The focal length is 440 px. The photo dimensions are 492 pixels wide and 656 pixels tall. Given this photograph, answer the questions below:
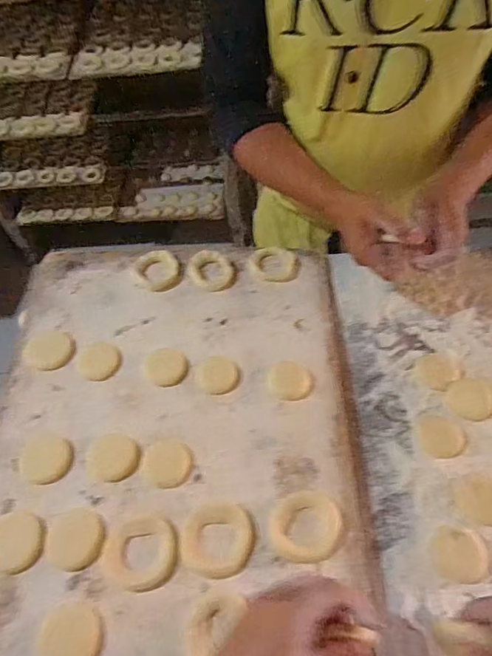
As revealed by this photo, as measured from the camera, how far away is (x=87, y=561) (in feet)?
1.46

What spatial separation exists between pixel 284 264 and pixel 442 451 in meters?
0.32

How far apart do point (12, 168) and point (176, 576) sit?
1722 millimetres

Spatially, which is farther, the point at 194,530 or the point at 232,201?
the point at 232,201

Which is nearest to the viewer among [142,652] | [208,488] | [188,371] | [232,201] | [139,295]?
[142,652]

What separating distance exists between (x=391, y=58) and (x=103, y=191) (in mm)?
1454

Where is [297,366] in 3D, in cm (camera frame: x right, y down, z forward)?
(6.5, 4.9, 55.9)

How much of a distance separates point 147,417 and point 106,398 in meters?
0.06

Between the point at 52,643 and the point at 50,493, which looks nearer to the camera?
the point at 52,643

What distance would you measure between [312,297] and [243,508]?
0.30 m

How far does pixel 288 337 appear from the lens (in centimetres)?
58.7

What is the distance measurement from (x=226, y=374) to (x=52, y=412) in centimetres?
21.4

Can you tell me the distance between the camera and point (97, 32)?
4.863 feet

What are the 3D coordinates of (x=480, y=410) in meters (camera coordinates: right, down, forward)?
(0.278, 0.098, 0.527)

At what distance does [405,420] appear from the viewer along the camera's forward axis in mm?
540

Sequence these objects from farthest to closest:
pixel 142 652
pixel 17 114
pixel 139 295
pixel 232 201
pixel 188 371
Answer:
1. pixel 232 201
2. pixel 17 114
3. pixel 139 295
4. pixel 188 371
5. pixel 142 652

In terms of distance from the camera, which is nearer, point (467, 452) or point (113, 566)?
point (113, 566)

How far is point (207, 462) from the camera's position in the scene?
1.635 ft

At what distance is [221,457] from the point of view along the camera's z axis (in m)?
0.50

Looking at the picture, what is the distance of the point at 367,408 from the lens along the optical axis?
1.818 feet

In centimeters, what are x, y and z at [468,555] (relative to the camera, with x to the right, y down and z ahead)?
(22.9, 23.4, 45.7)

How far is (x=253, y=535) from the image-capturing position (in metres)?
0.45

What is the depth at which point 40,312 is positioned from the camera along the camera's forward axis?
0.62 meters
